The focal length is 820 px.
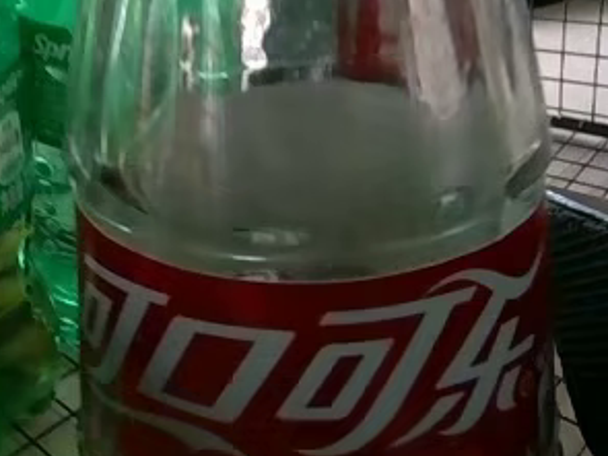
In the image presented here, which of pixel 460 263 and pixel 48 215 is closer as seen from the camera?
pixel 460 263

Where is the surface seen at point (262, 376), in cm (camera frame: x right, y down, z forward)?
(-0.4, 1.3, 7.3)

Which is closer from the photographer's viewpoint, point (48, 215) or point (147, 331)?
point (147, 331)

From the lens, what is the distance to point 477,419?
0.078m

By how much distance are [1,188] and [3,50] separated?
0.091 ft

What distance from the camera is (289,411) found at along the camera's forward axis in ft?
0.242

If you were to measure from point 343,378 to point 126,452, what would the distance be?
25 mm

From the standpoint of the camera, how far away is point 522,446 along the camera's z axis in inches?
3.27

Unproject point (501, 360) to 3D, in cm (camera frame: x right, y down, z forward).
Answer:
(1.8, 1.2, 7.9)

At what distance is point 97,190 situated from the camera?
7.8 centimetres

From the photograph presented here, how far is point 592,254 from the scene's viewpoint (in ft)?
0.293

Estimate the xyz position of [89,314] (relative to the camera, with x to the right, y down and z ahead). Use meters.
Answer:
(-0.022, 0.009, 0.082)

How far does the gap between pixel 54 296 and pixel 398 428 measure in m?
0.148

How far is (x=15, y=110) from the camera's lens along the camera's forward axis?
0.520 feet

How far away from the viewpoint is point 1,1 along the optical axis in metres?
0.154

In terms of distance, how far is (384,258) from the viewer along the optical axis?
72 mm

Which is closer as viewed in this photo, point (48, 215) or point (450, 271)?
point (450, 271)

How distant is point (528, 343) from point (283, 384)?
24 millimetres

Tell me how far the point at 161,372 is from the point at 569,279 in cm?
4.5

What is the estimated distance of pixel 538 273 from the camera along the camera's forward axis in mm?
82
